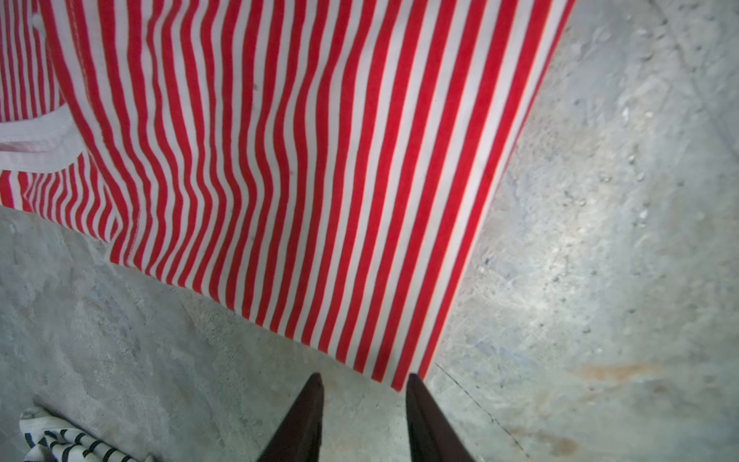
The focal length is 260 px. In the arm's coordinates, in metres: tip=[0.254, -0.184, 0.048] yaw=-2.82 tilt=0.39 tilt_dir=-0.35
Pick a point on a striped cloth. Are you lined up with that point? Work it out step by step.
Striped cloth: at (298, 135)
Spot straight below the gripper: (389, 322)
Gap right in the image ≈ -0.042 m
Gap up in the image ≈ 0.085 m
Image right, in the arm's axes = (cos(yaw), sin(yaw)) = (cos(-2.82), sin(-2.82)) = (-0.949, -0.316)
Image up, in the arm's axes = (-sin(yaw), cos(yaw)) = (0.316, -0.949)
Move = gap right × image right + gap up × image up = -0.042 × (-0.949, -0.316) + 0.085 × (0.316, -0.949) = (0.067, -0.067) m
New position = tip + move = (0.254, -0.184) + (0.067, -0.067) = (0.321, -0.251) m
Length of the move = √(0.067² + (-0.067)²) = 0.095 m
Lined up (within 0.02 m)? 0.095 ≥ 0.02, so no
